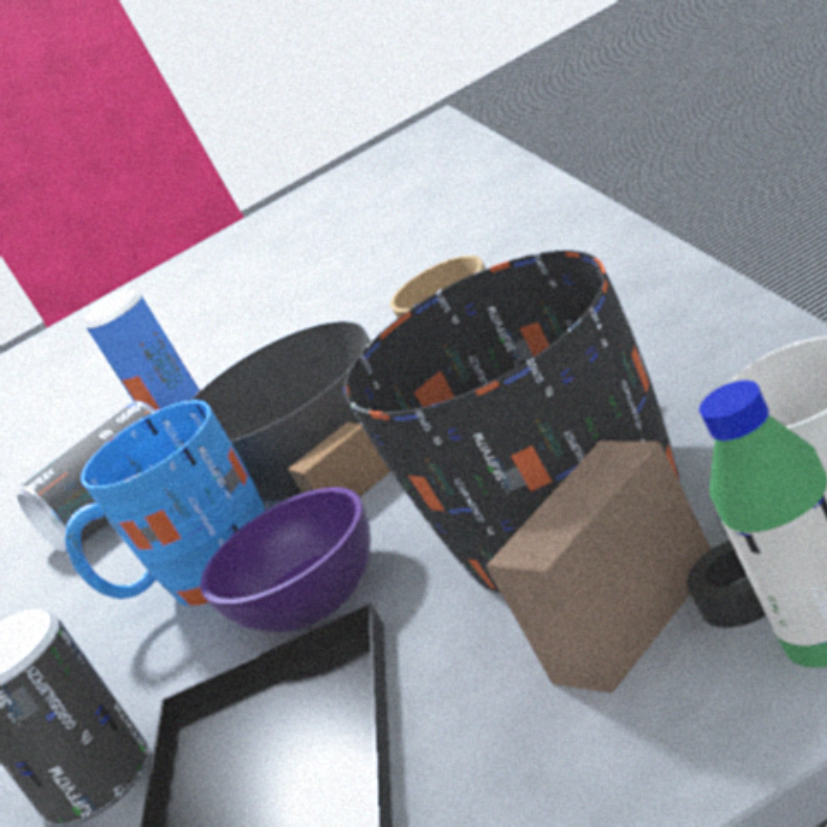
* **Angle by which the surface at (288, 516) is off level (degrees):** 82 degrees
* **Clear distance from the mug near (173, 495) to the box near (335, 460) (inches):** 1 inch
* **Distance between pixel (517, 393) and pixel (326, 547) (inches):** 11 inches
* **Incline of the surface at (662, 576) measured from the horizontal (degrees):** 90 degrees
